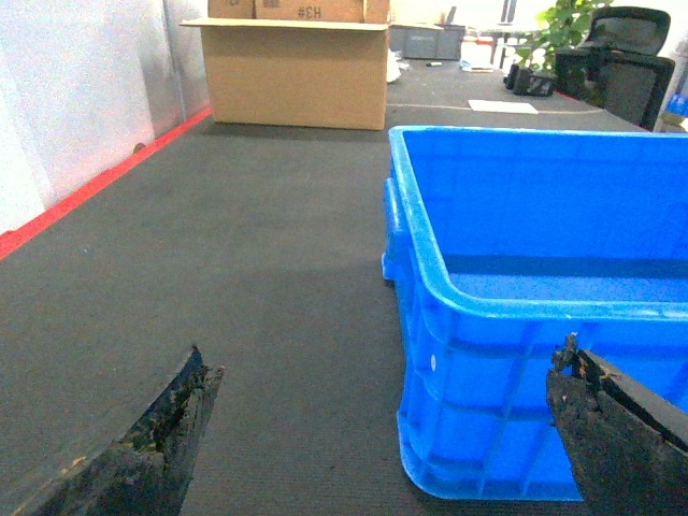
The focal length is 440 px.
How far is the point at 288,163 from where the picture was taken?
893mm

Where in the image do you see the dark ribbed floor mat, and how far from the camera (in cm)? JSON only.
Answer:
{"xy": [237, 259], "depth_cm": 56.6}

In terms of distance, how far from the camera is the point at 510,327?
213 millimetres

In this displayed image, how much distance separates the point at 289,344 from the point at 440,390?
211 millimetres

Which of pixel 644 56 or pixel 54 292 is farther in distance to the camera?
pixel 644 56

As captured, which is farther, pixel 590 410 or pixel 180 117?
pixel 180 117

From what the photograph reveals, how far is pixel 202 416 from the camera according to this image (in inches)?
3.66

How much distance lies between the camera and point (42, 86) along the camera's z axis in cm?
68.3

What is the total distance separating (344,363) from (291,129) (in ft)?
2.792

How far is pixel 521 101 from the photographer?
1.527m

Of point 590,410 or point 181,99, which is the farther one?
point 181,99

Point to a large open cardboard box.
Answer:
[297, 68]

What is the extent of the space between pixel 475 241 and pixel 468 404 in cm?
32.4

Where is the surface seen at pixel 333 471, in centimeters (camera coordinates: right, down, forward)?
(-1.5, 14.7, 31.4)

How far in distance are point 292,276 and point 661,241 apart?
1.507ft

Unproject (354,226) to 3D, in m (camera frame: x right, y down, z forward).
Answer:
(0.000, -0.064, 0.659)

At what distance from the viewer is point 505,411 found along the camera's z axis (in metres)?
0.243

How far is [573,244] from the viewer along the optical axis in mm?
544

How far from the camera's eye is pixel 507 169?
489 mm
